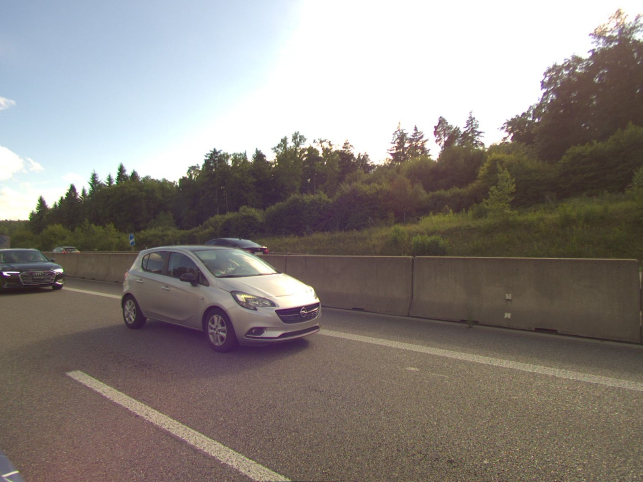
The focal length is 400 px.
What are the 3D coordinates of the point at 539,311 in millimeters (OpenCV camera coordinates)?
(3531, 1124, 6782)

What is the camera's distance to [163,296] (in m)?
6.14

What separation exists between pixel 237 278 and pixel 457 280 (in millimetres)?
4143

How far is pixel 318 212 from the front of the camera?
151 ft

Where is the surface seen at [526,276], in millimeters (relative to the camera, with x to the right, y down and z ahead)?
(3412, 571, 6952)

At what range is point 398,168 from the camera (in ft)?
238

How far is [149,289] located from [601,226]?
27.8 metres

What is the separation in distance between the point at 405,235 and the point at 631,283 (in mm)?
26506

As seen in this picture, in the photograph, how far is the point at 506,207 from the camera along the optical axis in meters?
28.9

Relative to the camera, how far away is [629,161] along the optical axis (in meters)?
31.4

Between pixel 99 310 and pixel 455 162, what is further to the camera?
pixel 455 162

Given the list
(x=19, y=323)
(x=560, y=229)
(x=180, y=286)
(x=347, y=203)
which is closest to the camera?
(x=180, y=286)

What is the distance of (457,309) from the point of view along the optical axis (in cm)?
755

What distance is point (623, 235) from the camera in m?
23.6

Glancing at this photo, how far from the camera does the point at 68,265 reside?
774 inches

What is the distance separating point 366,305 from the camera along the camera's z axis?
8623 mm

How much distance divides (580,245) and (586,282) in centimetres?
2109

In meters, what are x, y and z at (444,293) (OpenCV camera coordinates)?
(2.32, 0.96, 7.77)

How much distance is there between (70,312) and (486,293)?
884 centimetres

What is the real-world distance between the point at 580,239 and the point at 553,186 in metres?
12.1

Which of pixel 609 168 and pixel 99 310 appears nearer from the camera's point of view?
pixel 99 310

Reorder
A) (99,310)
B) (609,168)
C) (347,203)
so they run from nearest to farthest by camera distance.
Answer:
(99,310), (609,168), (347,203)

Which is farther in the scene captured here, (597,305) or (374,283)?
(374,283)
